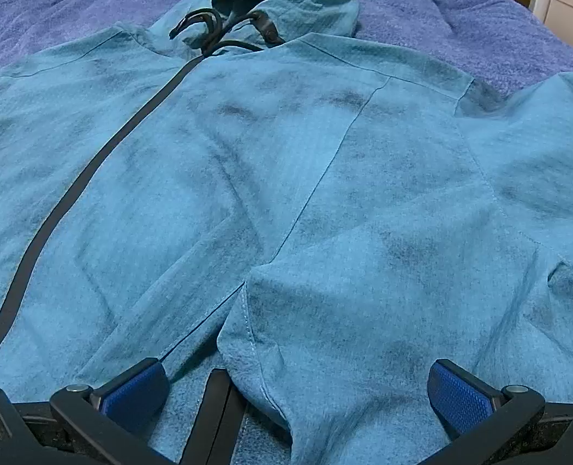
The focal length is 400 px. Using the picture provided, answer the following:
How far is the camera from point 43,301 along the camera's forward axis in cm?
21.5

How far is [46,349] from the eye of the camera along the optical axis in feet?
0.622

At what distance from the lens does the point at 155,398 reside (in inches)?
4.67

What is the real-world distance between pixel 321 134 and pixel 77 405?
0.285 metres

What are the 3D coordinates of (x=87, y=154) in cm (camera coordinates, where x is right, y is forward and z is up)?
(-17.9, 33.4, 7.4)

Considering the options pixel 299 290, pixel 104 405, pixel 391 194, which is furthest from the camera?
pixel 391 194

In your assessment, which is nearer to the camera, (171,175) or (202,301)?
(202,301)

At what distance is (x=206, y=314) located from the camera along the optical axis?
7.74 inches

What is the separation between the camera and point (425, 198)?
245 mm

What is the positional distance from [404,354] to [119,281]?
163mm

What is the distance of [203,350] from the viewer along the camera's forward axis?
189mm

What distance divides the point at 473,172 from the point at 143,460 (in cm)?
26.4

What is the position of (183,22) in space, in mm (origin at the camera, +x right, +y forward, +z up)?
(-175, 608, 357)

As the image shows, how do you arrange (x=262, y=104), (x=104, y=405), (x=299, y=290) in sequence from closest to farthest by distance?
(x=104, y=405), (x=299, y=290), (x=262, y=104)

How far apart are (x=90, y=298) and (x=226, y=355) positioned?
0.101m

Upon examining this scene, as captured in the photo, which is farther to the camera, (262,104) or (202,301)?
(262,104)

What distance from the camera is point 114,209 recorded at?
0.273m

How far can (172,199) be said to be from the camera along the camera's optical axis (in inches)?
10.88

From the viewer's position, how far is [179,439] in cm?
15.0

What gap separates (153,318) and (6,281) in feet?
0.421

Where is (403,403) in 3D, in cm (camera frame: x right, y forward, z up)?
(4.9, 15.6, -7.1)

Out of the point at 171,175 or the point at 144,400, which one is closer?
the point at 144,400

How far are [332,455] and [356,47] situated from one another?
18.72 inches
